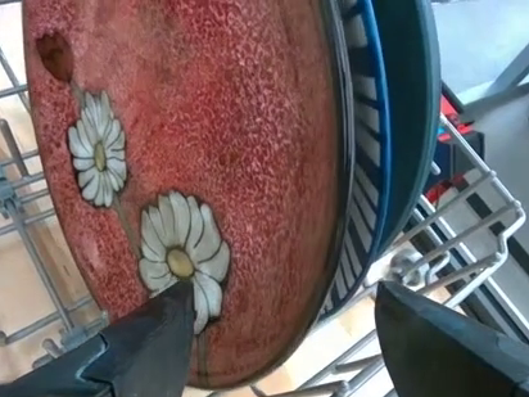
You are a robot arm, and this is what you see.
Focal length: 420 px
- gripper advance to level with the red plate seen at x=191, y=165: 6.4 centimeters
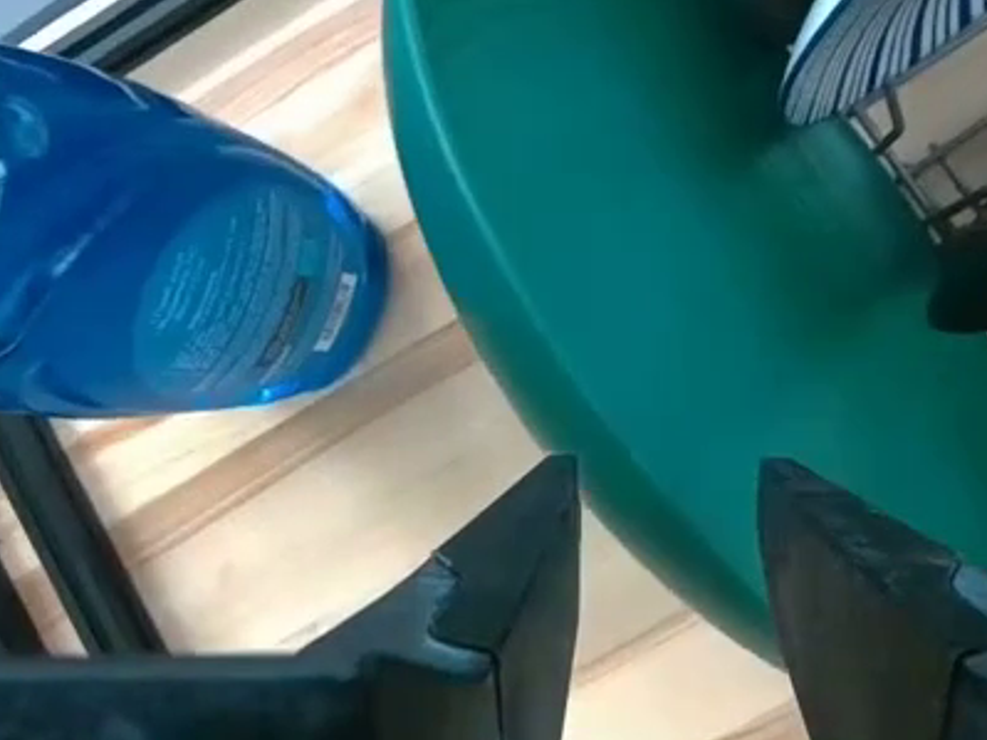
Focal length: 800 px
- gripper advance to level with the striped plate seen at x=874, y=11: 12.5 centimeters
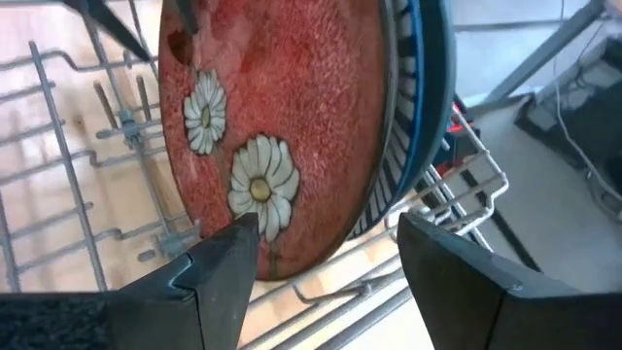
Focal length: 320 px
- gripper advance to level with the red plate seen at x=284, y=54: 7.5 centimeters
